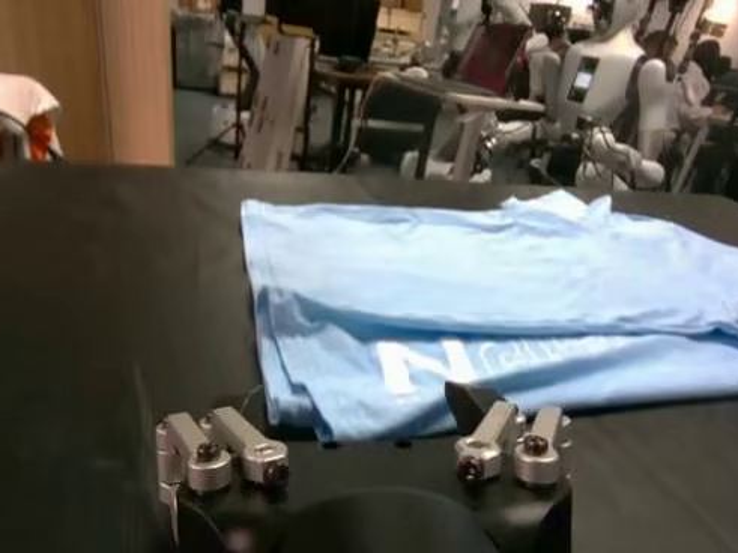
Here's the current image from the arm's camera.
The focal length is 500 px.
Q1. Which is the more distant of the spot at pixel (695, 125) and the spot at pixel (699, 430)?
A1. The spot at pixel (695, 125) is further away.

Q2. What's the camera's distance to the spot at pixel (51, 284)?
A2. Roughly 32.1 centimetres.

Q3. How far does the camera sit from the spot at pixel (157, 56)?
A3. That's 129.7 centimetres.

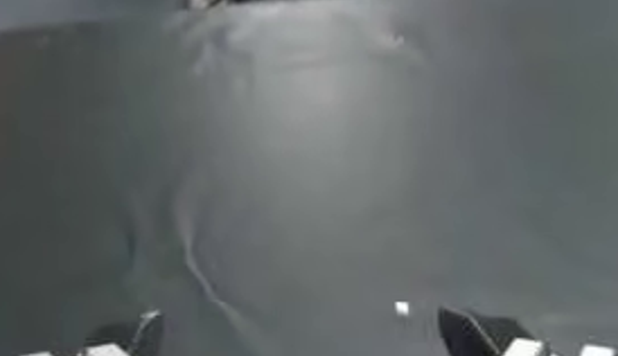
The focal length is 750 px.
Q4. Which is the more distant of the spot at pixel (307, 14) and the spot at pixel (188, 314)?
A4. The spot at pixel (307, 14) is further away.

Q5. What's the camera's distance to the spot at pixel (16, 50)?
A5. Roughly 57.1 centimetres.

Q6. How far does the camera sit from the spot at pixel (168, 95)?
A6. That's 48.9 centimetres.

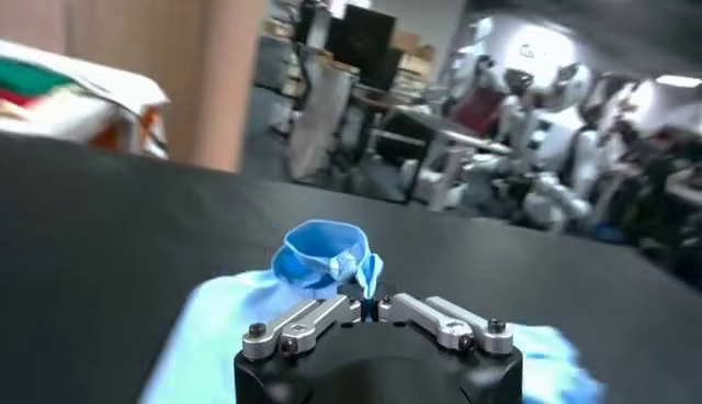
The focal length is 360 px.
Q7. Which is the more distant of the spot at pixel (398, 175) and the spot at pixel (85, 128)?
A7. The spot at pixel (398, 175) is further away.

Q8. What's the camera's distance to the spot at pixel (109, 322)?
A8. Roughly 27.4 centimetres.

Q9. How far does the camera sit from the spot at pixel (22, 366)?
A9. That's 22.9 centimetres.

